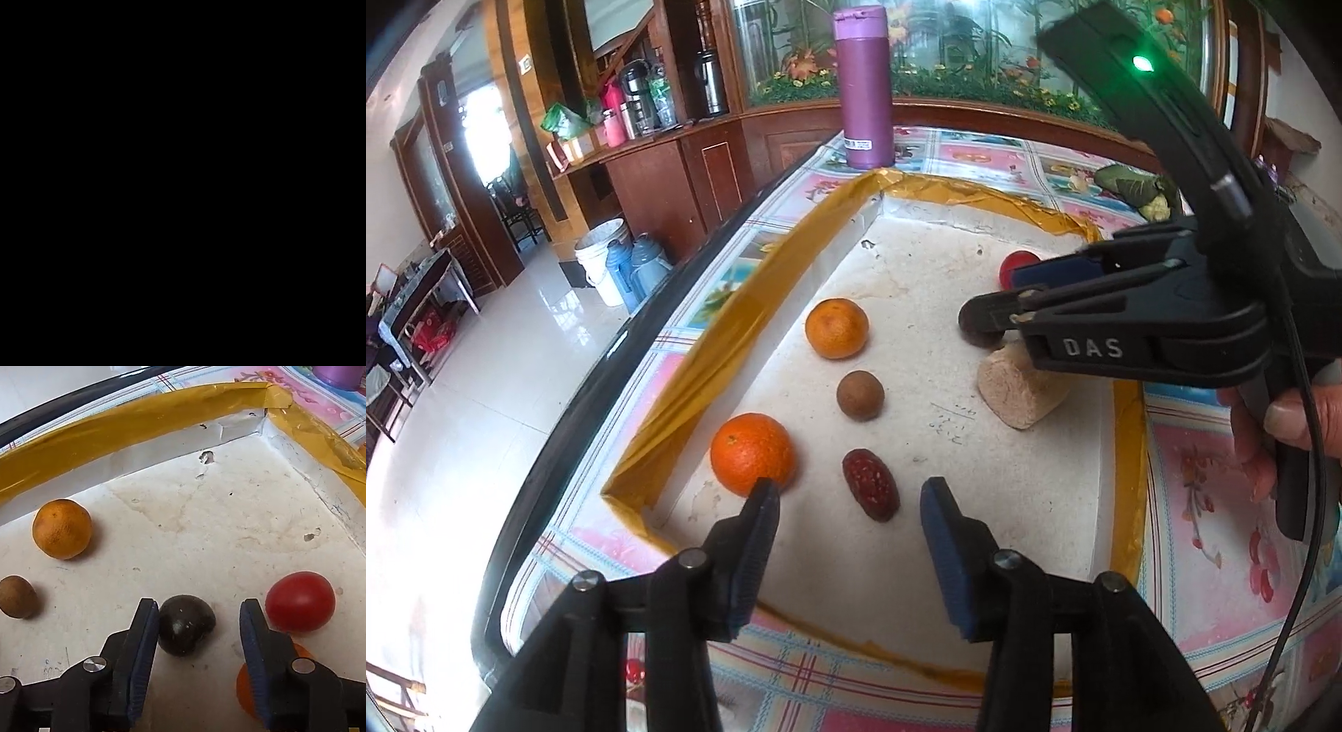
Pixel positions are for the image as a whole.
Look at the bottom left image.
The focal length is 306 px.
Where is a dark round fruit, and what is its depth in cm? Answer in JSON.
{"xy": [186, 630], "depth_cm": 12.3}
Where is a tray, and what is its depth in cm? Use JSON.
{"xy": [200, 505], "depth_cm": 18.4}
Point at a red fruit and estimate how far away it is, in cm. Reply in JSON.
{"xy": [300, 602], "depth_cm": 12.7}
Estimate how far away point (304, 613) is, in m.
0.13
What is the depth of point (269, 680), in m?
0.07
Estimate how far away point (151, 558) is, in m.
0.16
